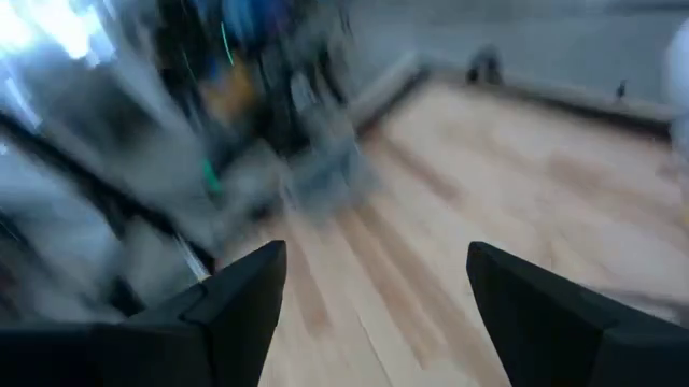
**Question:** Which one is less deep in the scene, pixel (370,168) or pixel (495,187)?
(1) pixel (495,187) (2) pixel (370,168)
**Answer:** (1) pixel (495,187)

**Question:** What's the range from the camera to pixel (464,368)?
(1) 836 millimetres (2) 388 millimetres
**Answer:** (2) 388 millimetres

**Question:** I'm trying to tell which is farther from the camera, pixel (587,77) or pixel (566,220).
(1) pixel (587,77) (2) pixel (566,220)
**Answer:** (1) pixel (587,77)

**Question:** how far away is pixel (622,190) from the camera in this shot
(1) 908 millimetres (2) 417 millimetres
**Answer:** (2) 417 millimetres

**Question:** How far apart, point to point, are pixel (464,368) and pixel (566,220)?
(1) 221 millimetres (2) 316 millimetres
**Answer:** (1) 221 millimetres

**Question:** How much distance lies between pixel (622,190) and pixel (495,187), point to point?
(1) 90 millimetres (2) 264 millimetres (3) 154 millimetres
**Answer:** (3) 154 millimetres

**Question:** depth of pixel (402,340)
(1) 259 millimetres (2) 451 millimetres
**Answer:** (2) 451 millimetres

**Question:** What distance is there between pixel (370,168) and pixel (587,77)?
(1) 412 millimetres (2) 196 millimetres
**Answer:** (1) 412 millimetres

